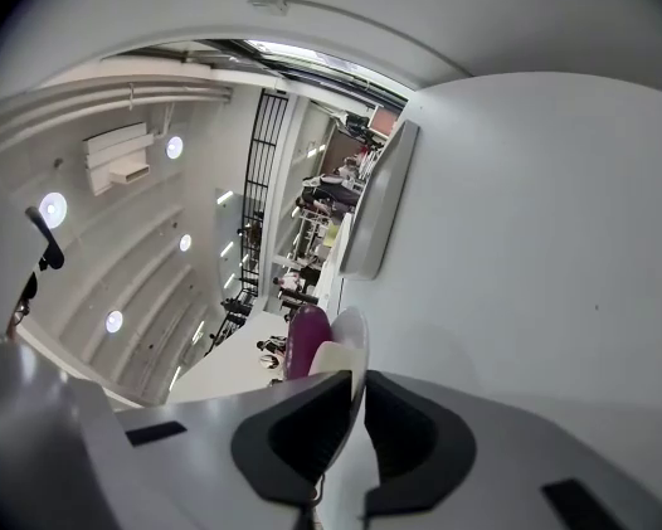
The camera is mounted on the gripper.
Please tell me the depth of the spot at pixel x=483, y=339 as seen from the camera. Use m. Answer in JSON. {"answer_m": 0.098}
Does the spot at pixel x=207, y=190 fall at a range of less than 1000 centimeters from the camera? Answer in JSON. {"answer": true}
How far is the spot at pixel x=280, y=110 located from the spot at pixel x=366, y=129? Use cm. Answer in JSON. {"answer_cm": 252.2}
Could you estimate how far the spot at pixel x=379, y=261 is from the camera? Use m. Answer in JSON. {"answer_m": 0.325}
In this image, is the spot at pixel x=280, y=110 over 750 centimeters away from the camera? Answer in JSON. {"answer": false}
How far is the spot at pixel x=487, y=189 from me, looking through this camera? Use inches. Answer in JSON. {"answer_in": 5.3}
